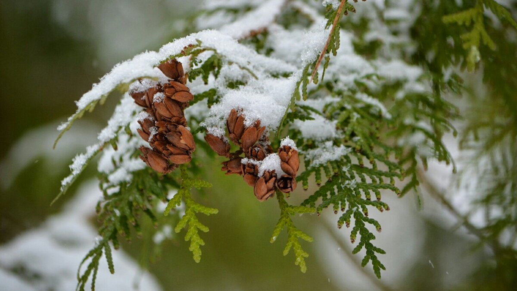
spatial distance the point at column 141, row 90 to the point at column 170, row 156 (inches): 1.3
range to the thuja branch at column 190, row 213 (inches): 5.7
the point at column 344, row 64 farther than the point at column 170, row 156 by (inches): 3.0
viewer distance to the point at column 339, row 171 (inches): 6.5
